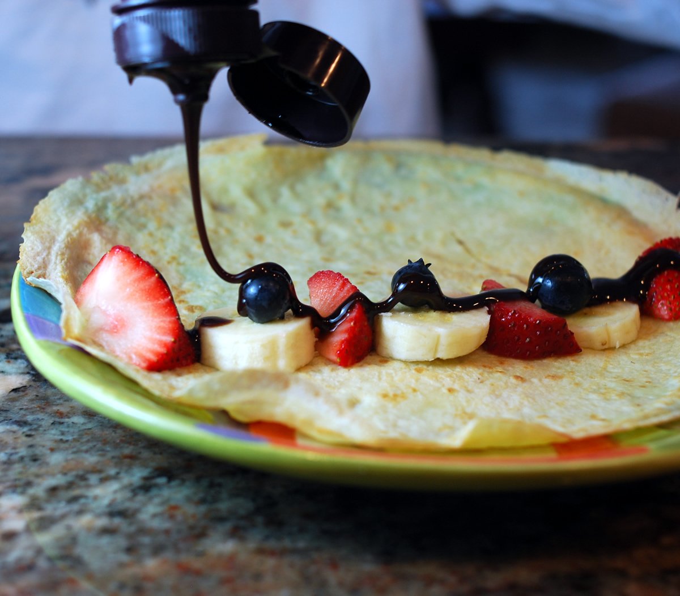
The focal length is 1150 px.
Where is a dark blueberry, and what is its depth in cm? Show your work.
Pixel: (560, 285)
Opposite edges: (531, 272), (590, 298)
Span in the image = √((590 - 531)² + (298 - 272)²) = 64 px
True span ≈ 1.7 cm
Depth = focal length × true span / span in the image = 1150 × 1.7 / 64 = 30.5 cm
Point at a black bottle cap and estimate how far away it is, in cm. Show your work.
Pixel: (303, 85)
Opposite edges: (234, 64), (357, 115)
Span in the image = √((357 - 234)² + (115 - 64)²) = 133 px
True span ≈ 3.4 cm
Depth = focal length × true span / span in the image = 1150 × 3.4 / 133 = 29.4 cm
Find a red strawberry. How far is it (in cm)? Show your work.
Pixel: (134, 313)
Opposite edges: (96, 265), (176, 367)
Span in the image = √((176 - 96)² + (367 - 265)²) = 130 px
True span ≈ 3.2 cm
Depth = focal length × true span / span in the image = 1150 × 3.2 / 130 = 28.3 cm
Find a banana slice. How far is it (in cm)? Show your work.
Pixel: (429, 333)
Opposite edges: (374, 337), (487, 330)
Span in the image = √((487 - 374)² + (337 - 330)²) = 113 px
True span ≈ 2.9 cm
Depth = focal length × true span / span in the image = 1150 × 2.9 / 113 = 29.5 cm
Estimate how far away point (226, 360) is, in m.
0.28
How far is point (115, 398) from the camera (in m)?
0.24
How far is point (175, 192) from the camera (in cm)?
38.0
